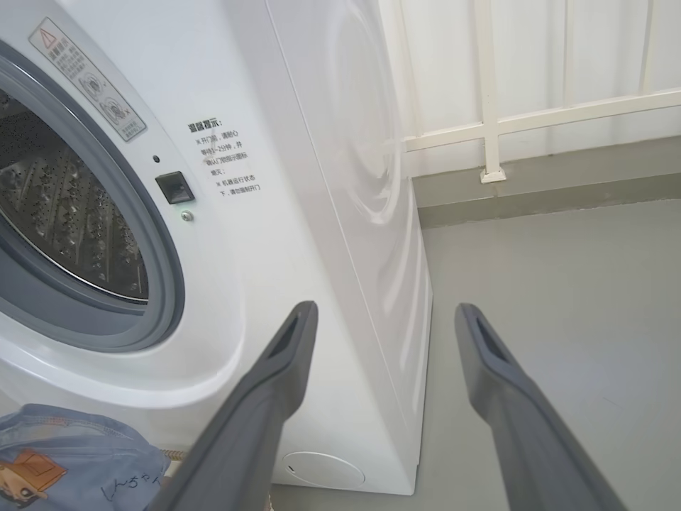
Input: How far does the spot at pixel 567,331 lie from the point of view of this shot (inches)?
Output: Maybe 22.4 inches.
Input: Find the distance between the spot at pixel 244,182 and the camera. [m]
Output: Close to 0.223 meters.
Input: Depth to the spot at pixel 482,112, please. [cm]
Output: The camera is 87.2 centimeters from the spot at pixel 482,112.
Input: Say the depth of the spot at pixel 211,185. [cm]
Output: Around 22.9 centimeters.
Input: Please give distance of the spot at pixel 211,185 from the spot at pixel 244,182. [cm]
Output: ~2.3 centimeters
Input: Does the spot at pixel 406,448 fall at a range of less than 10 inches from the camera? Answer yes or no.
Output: No.
